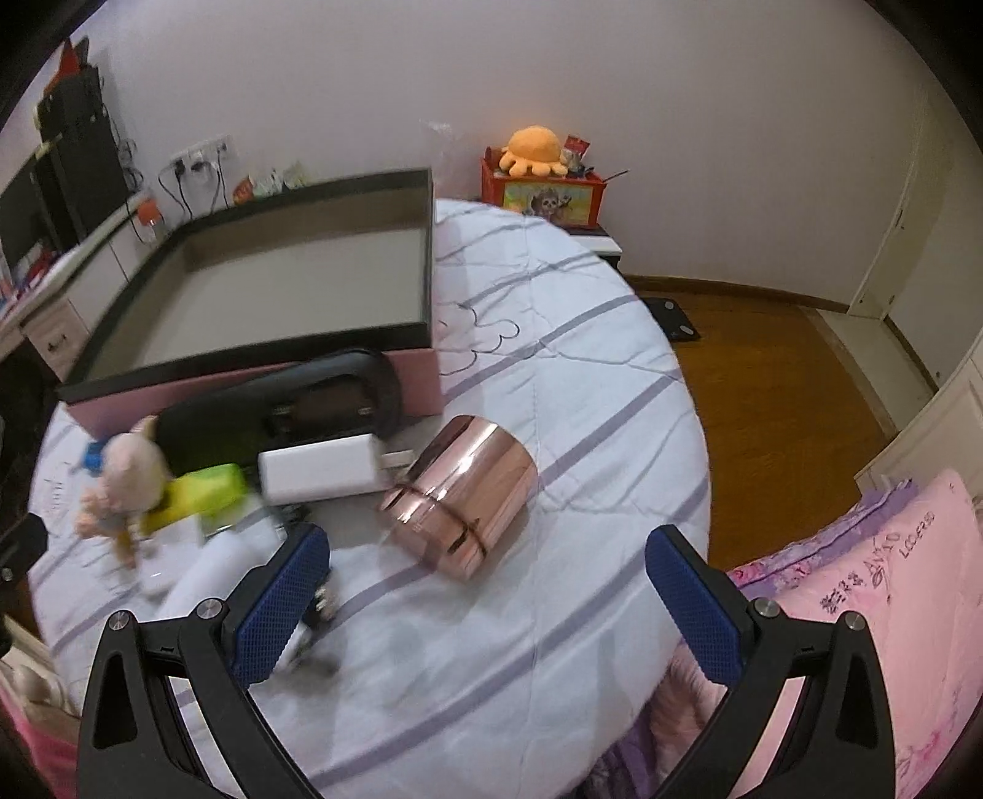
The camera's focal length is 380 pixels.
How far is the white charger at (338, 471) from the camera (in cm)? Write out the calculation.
Real size ~ 2.3 cm
Edge pixels: (333, 439), (342, 496)
Apparent size = sqrt((342 - 333)**2 + (496 - 439)**2) = 58 px
Depth = focal length * real size / apparent size = 380 * 2.3 / 58 = 15.1 cm
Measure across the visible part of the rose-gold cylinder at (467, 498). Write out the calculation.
Real size ~ 4.3 cm
Edge pixels: (416, 461), (507, 527)
Apparent size = sqrt((507 - 416)**2 + (527 - 461)**2) = 112 px
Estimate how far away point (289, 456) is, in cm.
13.9
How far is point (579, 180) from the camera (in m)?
0.856
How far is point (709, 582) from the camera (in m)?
0.072
